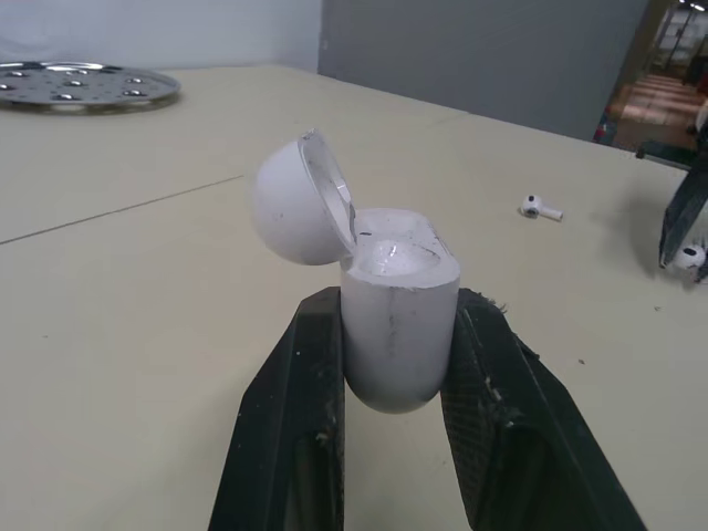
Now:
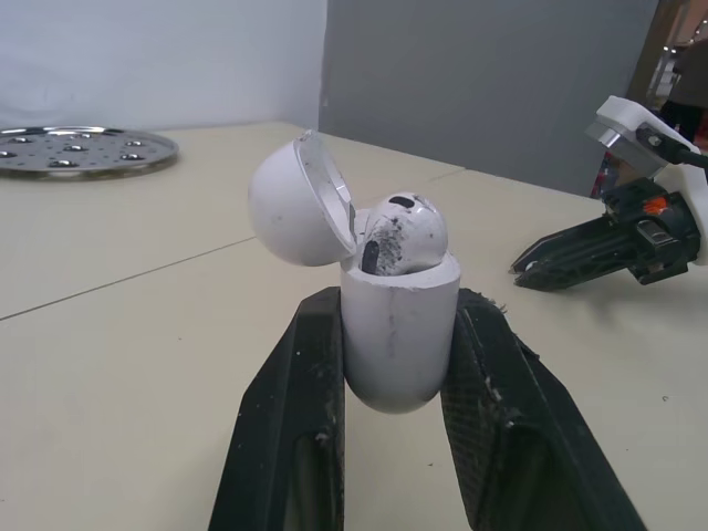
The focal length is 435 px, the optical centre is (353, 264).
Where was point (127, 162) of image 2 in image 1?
[130, 97]
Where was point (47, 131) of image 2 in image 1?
[44, 66]
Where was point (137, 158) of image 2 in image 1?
[139, 94]
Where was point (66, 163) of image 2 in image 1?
[69, 97]
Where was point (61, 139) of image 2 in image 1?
[58, 75]
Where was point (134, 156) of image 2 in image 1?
[136, 92]
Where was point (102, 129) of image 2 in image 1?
[100, 66]
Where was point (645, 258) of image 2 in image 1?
moved
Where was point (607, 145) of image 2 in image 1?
moved
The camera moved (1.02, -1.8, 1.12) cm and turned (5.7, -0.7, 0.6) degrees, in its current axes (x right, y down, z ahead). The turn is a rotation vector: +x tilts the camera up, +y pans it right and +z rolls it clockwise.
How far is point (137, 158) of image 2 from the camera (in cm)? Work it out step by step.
In image 1: (139, 94)
Lens distortion: small
Without the rotation = (139, 94) rotated by (-5.7, 0.7, -0.6) degrees = (151, 145)
Disparity in x = 151 - 137 = 14 px
Pixels from centre = 151 - 353 = -202 px
Depth = (focal length * move right - pixels from centre * move ahead) / disparity = (435 * 1.02 - (-202) * 1.12) / 14 = (443.7 - (-226.24)) / 14 = 669.94 / 14 = 47.9 cm
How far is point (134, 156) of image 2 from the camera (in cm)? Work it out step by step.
In image 1: (136, 92)
Lens distortion: small
Without the rotation = (136, 92) rotated by (-5.7, 0.7, -0.6) degrees = (148, 143)
Disparity in x = 148 - 134 = 14 px
Pixels from centre = 148 - 353 = -205 px
Depth = (focal length * move right - pixels from centre * move ahead) / disparity = (435 * 1.02 - (-205) * 1.12) / 14 = (443.7 - (-229.6)) / 14 = 673.3 / 14 = 48.1 cm
